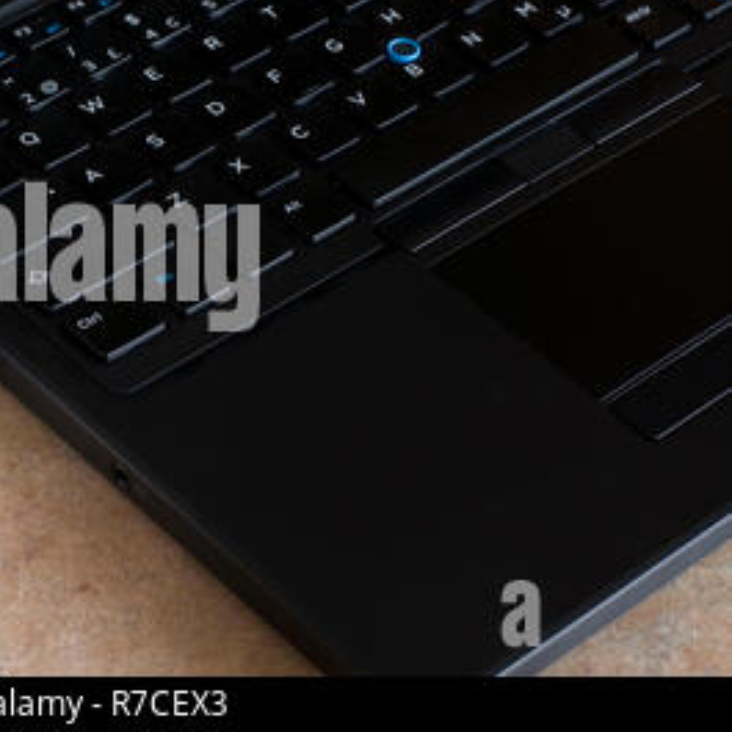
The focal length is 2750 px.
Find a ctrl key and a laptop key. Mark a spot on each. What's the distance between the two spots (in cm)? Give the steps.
Ctrl key: at (111, 330), depth ≈ 63.1 cm
Laptop key: at (484, 114), depth ≈ 68.7 cm
Gap in the image plane ≈ 10.7 cm
Depth gap = 68.7 - 63.1 = 5.6 cm
Straight-line distance = √(gap in the image plane² + depth gap²) = √(10.7² + 5.6²) = 12.1 cm
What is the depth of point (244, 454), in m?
0.614
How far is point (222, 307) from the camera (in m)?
0.640
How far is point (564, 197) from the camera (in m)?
0.674
